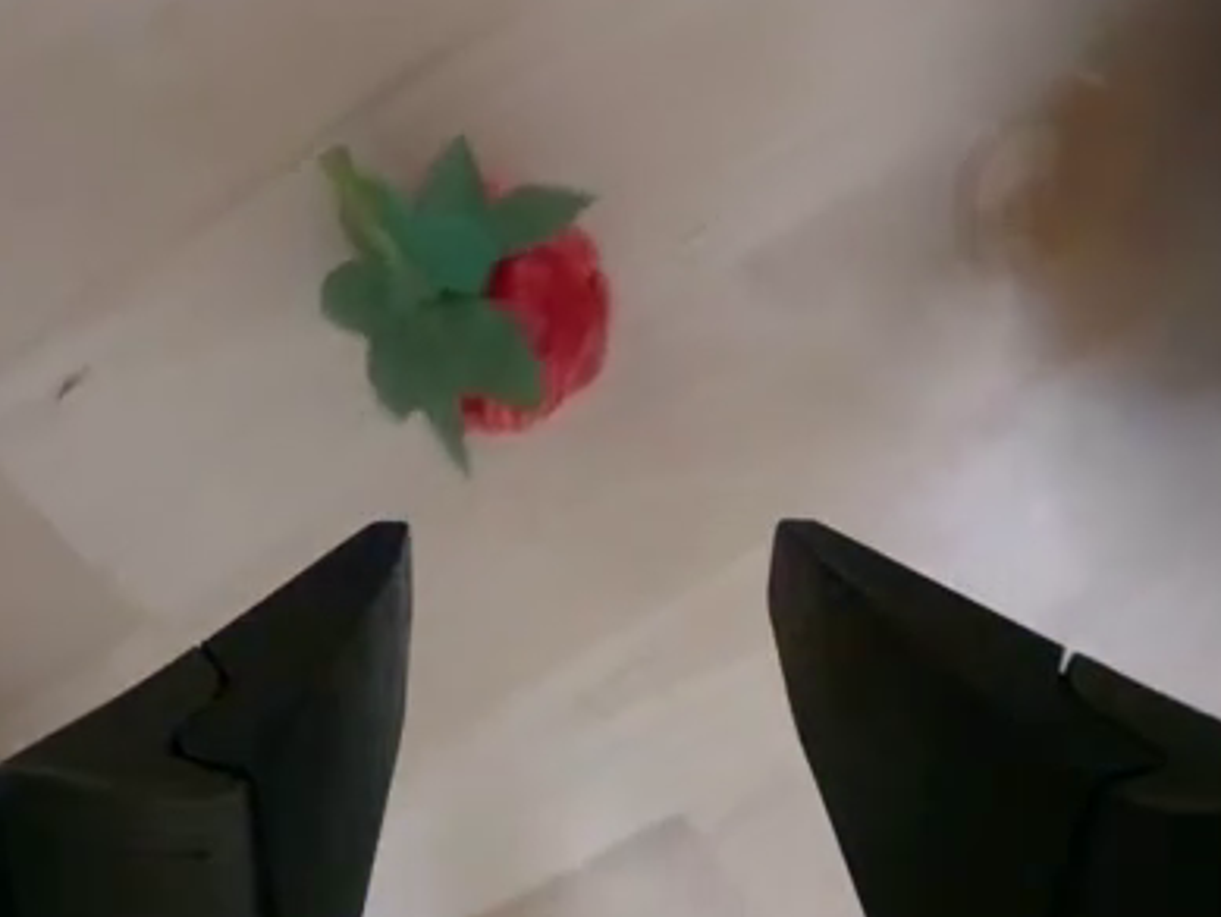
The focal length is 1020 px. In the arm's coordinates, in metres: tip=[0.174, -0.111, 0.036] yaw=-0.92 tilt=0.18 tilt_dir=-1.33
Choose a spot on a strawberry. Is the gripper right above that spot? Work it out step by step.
Strawberry: pixel (497, 325)
Spot straight below the gripper: (487, 382)
Offset right in the picture ≈ -0.004 m
Offset up in the picture ≈ 0.022 m
Picture right, in the arm's axes = (cos(yaw), sin(yaw)) = (cos(-0.92), sin(-0.92)) = (0.606, -0.796)
Picture up, in the arm's axes = (-sin(yaw), cos(yaw)) = (0.796, 0.606)
Move = offset right * picture right + offset up * picture up = -0.004 * (0.606, -0.796) + 0.022 * (0.796, 0.606) = (0.015, 0.017) m
New position = tip + move = (0.174, -0.111) + (0.015, 0.017) = (0.189, -0.094) m
Distance to move = sqrt(0.015^2 + 0.017^2) = 0.023 m
Lined up (within 0.02 m)? 0.023 >= 0.02, so no
